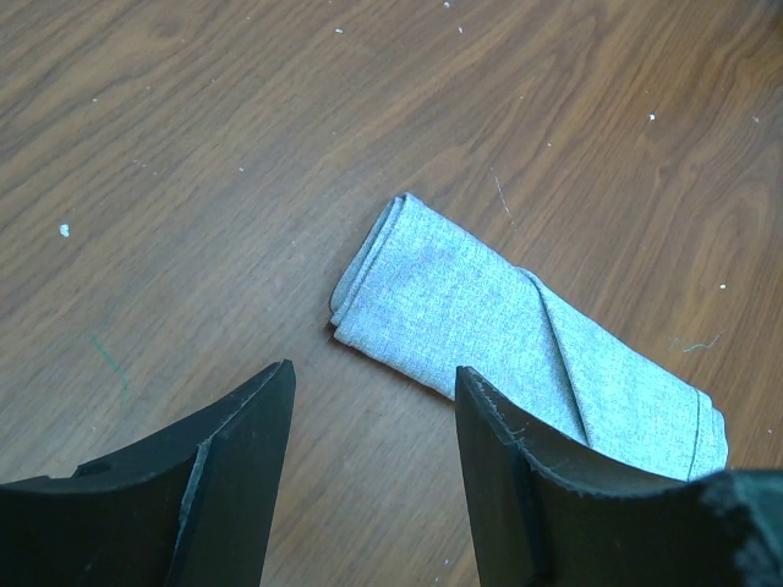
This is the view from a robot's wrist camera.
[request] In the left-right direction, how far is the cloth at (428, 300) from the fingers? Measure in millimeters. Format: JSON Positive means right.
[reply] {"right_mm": 24}
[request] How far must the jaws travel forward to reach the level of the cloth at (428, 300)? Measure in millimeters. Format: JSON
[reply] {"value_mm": 87}
